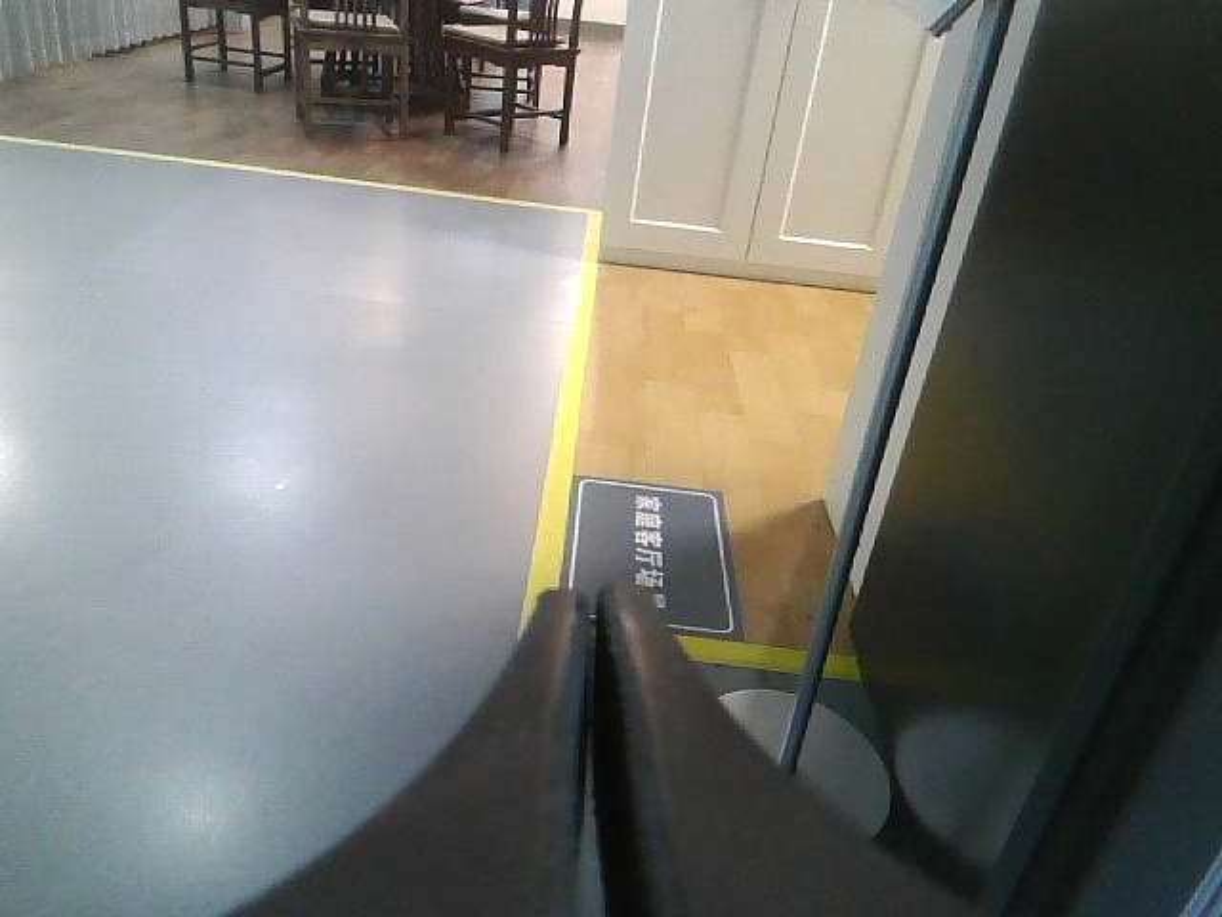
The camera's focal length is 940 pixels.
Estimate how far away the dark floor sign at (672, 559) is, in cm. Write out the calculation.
Actual span ≈ 29.4 cm
Endpoints: (568, 547), (732, 566)
Apparent span = √((732 - 568)² + (566 - 547)²) = 165 px
Distance = focal length × actual span / apparent span = 940 × 29.4 / 165 = 167.5 cm
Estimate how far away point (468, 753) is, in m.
0.081
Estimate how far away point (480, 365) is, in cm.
232.8
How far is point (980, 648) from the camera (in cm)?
104.2
